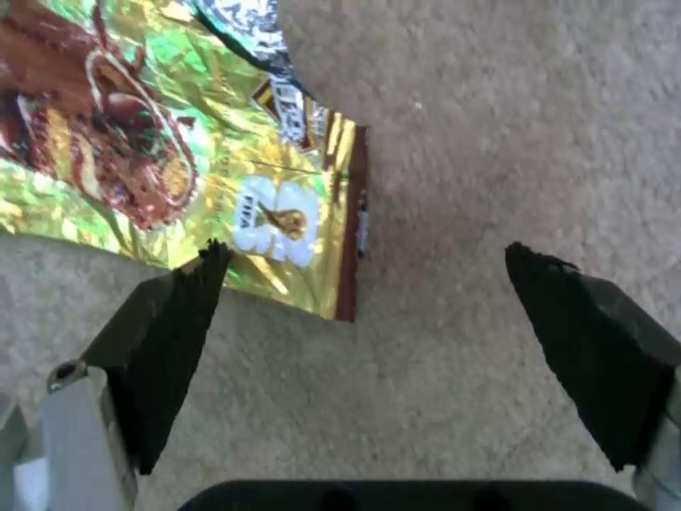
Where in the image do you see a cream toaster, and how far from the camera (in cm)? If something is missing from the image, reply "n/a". n/a
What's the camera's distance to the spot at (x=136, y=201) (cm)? Close to 12.4cm.
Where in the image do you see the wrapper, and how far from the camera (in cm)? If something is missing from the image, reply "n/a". (x=163, y=156), 12.2cm
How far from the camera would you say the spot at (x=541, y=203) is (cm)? It's about 12.5cm away.
